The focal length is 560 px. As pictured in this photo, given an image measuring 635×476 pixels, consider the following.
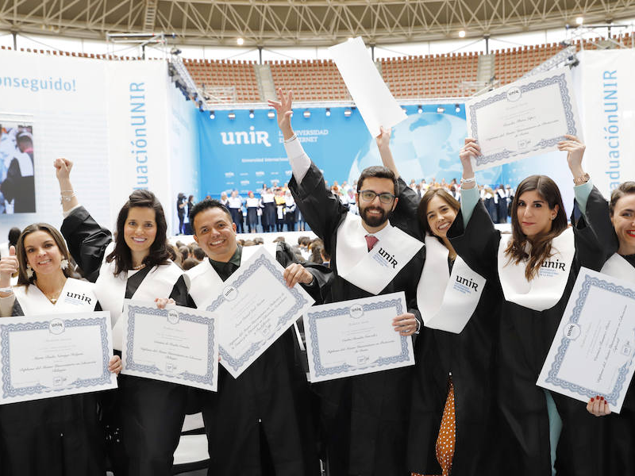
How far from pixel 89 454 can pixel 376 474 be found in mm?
1267

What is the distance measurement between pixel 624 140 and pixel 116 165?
1064 centimetres

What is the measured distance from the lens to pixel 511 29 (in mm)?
21729

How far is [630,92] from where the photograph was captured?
11.7m

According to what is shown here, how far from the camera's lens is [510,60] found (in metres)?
21.0

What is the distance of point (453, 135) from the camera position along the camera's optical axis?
18363 mm

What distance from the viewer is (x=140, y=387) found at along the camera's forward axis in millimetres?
2504

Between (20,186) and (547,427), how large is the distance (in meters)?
11.9

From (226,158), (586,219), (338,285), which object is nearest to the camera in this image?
(586,219)

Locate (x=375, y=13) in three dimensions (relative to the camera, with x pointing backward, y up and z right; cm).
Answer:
(-2146, 865, 222)

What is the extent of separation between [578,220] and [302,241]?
273 inches

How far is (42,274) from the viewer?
2.57m

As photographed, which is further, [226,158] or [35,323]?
[226,158]

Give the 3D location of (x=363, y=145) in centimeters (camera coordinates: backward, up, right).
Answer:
(-1860, 308, 155)

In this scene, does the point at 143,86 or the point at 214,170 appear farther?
the point at 214,170

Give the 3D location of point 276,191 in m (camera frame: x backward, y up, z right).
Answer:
(-15.19, 1.26, -1.10)

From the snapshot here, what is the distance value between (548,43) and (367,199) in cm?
2174

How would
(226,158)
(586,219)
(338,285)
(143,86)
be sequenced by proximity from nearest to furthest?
(586,219), (338,285), (143,86), (226,158)

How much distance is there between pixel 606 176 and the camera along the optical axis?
11774 millimetres

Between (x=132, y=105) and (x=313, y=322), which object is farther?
(x=132, y=105)

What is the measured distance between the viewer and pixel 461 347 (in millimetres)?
2448

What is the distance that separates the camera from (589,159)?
1195cm

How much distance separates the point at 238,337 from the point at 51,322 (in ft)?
2.57
